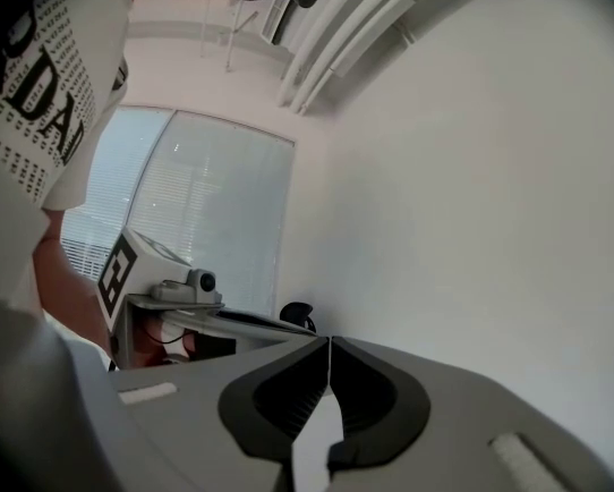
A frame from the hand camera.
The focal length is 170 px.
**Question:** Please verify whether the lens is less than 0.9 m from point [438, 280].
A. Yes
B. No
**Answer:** A

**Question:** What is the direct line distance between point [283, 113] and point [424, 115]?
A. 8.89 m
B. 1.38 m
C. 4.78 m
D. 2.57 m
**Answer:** B

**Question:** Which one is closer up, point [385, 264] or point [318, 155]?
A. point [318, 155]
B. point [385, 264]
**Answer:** B

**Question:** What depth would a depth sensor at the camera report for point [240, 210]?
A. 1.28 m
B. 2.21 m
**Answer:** A

